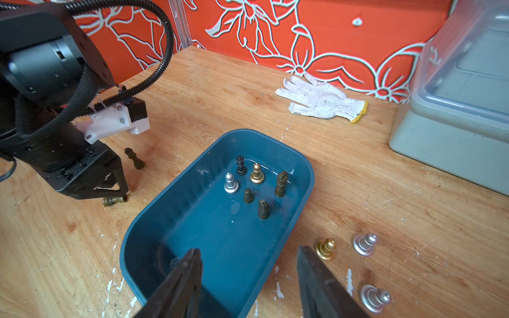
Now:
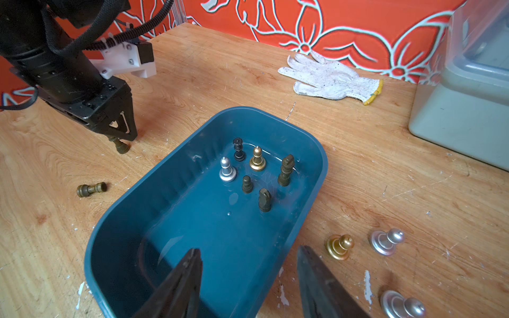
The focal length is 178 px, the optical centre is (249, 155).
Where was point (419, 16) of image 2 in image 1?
[397, 46]
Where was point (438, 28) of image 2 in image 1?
[414, 56]
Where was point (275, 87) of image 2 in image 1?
[272, 107]
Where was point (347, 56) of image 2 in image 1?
[338, 78]
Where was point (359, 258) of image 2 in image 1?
[343, 258]
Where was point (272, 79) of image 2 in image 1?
[270, 99]
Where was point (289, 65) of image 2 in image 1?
[285, 87]
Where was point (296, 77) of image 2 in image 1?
[291, 98]
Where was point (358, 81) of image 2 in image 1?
[346, 101]
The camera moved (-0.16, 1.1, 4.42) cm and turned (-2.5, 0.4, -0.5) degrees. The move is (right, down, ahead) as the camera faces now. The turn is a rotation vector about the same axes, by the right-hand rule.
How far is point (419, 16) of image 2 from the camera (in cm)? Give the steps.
Same point in image 1: (397, 46)
Lens distortion: small, but non-square pixels can throw off triangulation
Depth by eye ≈ 35.1 cm
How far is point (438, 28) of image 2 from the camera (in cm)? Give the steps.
Same point in image 1: (414, 56)
Lens distortion: small, but non-square pixels can throw off triangulation
Depth by eye ≈ 34.5 cm
